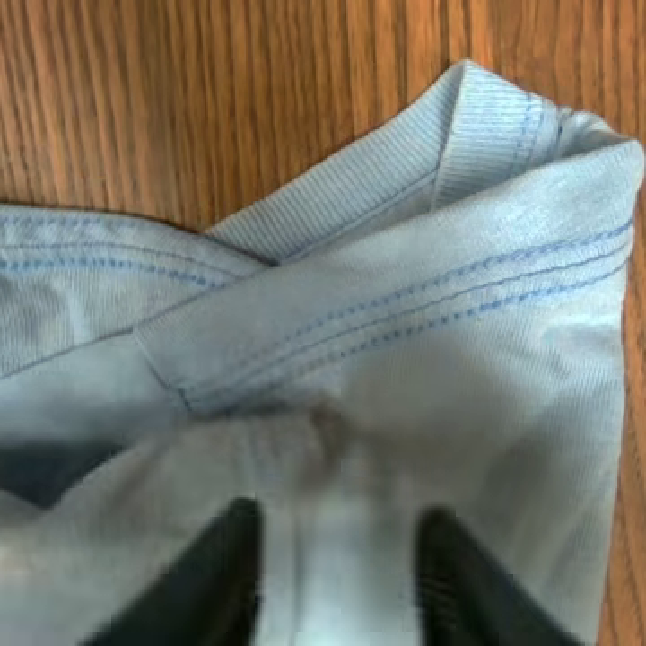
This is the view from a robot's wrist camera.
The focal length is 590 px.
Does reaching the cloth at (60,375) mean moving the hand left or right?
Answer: left
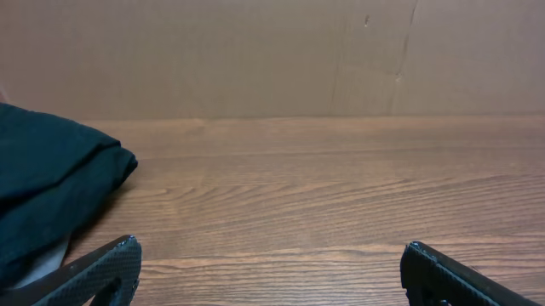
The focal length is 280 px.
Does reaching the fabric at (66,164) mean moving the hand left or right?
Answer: left
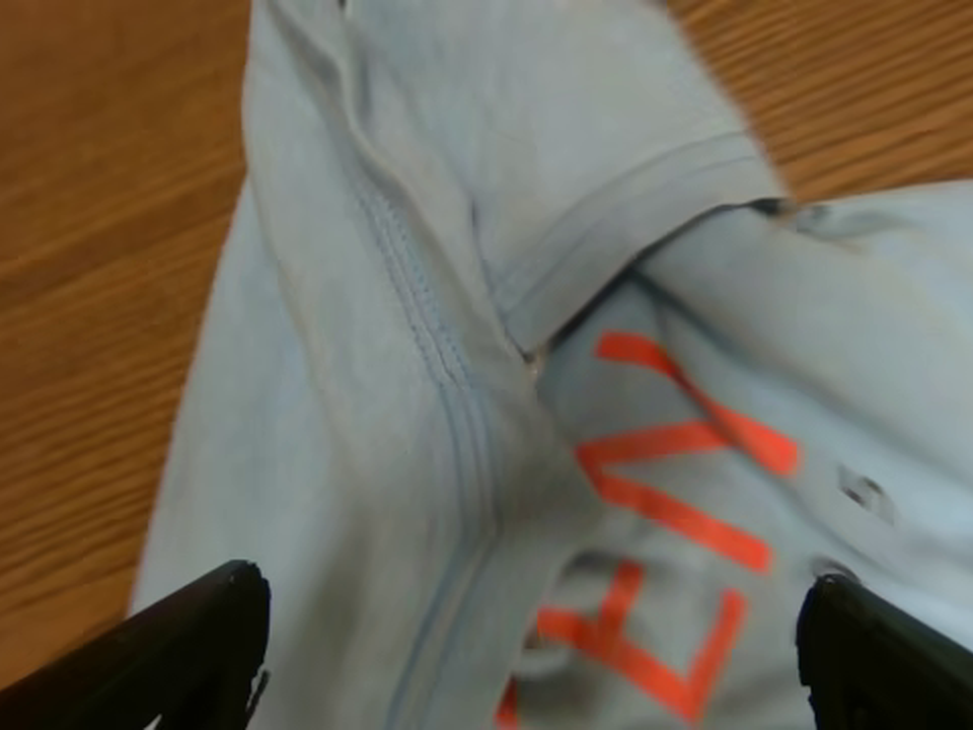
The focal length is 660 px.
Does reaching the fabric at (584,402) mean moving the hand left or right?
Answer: right
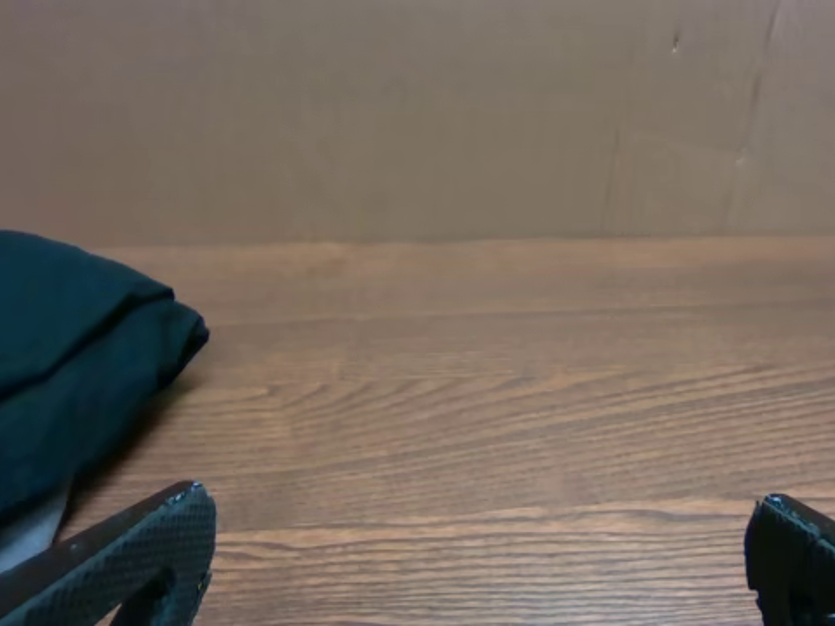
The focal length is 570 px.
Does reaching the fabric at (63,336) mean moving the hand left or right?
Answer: left
